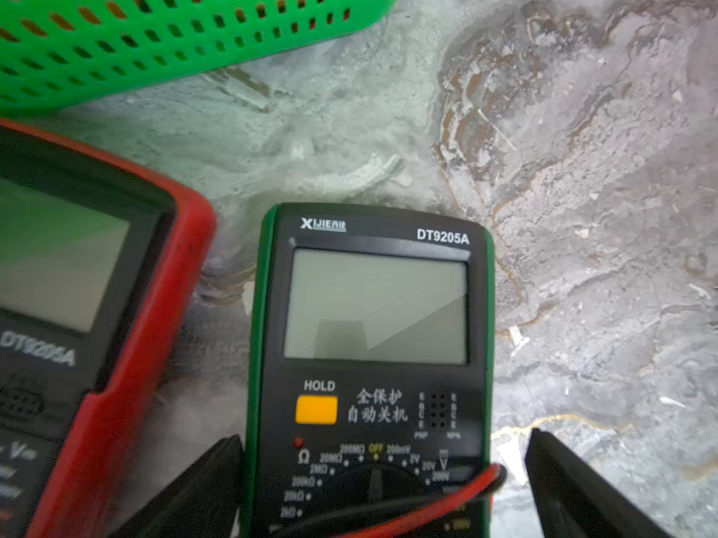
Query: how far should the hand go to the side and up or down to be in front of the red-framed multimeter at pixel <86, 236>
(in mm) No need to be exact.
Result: left by 93 mm / up by 56 mm
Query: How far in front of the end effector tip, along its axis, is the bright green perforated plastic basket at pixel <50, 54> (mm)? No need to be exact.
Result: around 53 mm
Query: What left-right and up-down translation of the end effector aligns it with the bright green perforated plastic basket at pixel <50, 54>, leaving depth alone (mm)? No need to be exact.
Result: left by 106 mm / up by 103 mm
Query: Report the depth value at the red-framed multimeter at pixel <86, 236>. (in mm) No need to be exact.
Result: around 94 mm
